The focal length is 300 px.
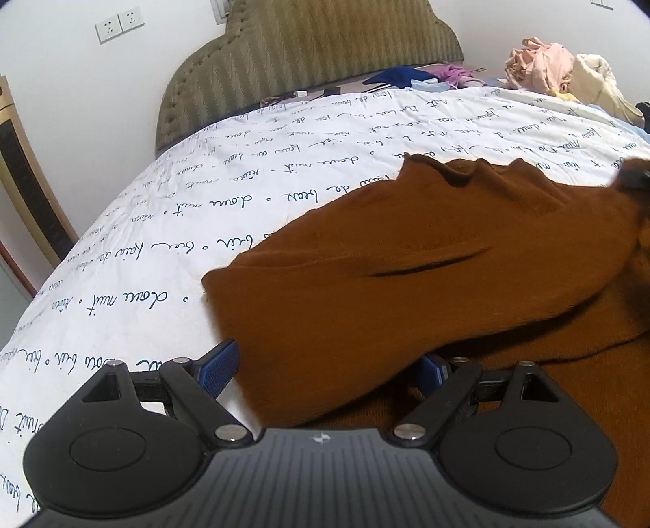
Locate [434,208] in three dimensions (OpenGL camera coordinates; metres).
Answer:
(0.098, 0.054, -0.248)

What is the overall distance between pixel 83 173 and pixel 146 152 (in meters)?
0.25

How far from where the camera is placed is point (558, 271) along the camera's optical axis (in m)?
0.16

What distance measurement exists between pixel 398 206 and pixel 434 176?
0.07 metres

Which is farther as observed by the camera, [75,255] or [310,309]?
[75,255]

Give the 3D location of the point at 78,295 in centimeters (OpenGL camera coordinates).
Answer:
(-24.2, -2.5, -23.2)

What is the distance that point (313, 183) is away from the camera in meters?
0.33

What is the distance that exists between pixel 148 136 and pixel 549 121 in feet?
3.79

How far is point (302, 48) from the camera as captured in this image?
40.04 inches

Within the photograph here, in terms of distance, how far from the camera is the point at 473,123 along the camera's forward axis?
1.385 ft

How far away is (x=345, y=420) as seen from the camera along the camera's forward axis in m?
0.13

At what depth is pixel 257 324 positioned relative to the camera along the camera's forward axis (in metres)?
0.17

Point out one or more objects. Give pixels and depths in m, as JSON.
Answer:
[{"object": "olive padded headboard", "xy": [308, 61], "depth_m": 1.067}, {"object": "dark blue garment", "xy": [396, 77], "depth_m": 0.925}, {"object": "white bedsheet", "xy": [243, 195], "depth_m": 0.323}]

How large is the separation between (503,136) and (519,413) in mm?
465

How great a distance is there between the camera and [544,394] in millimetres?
71

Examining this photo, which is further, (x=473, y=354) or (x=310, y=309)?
(x=310, y=309)

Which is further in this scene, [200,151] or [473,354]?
[200,151]

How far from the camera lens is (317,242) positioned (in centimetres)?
23.3
